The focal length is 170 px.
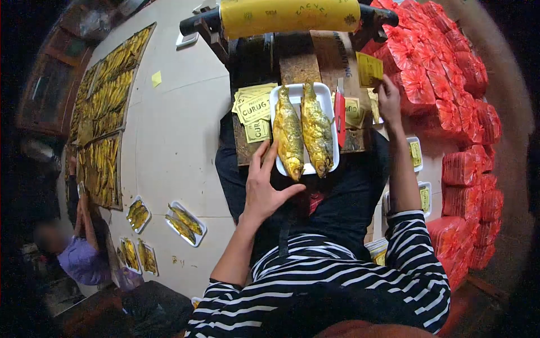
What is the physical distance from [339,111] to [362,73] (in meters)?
0.110

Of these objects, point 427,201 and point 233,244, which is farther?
point 427,201

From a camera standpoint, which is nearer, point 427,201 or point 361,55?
point 361,55

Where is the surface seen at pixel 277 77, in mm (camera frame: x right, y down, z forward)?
(5, -241, 391)

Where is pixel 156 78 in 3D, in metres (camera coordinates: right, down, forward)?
(-0.606, -0.481, 0.632)

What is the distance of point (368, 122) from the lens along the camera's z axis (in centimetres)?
41.1

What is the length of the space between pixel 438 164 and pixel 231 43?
1.021 meters

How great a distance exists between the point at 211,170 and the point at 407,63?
0.881 meters

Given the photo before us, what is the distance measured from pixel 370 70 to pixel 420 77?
374 mm

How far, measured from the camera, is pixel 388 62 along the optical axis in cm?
45.9

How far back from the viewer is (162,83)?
66.4 cm

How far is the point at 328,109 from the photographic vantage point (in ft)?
1.079

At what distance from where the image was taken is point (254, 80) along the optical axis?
15.53 inches

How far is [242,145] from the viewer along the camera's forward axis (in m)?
0.407

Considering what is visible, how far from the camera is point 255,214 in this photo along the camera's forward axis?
0.312 meters

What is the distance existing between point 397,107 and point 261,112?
314 millimetres

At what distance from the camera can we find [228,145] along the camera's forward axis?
468mm

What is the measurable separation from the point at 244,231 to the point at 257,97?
306mm

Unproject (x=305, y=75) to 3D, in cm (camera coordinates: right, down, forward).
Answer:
(6.8, -21.9, 34.3)

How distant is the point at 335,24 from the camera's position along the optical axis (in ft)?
0.895
